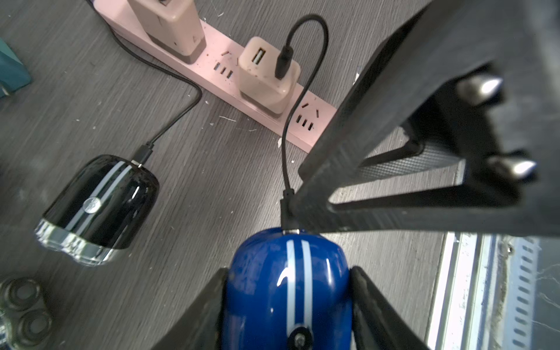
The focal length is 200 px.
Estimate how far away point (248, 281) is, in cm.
6.7
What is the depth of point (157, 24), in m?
0.140
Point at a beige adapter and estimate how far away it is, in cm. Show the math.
Pixel: (267, 91)
Edges: (238, 59), (292, 93)
Apparent span = √((292 - 238)² + (93 - 59)²) = 64 px
Physical span ≈ 4.4 cm
Depth = focal length × physical span / apparent span = 200 × 4.4 / 64 = 13.8 cm
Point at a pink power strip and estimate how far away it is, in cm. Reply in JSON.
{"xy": [313, 114], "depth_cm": 18.5}
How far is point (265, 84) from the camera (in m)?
0.142
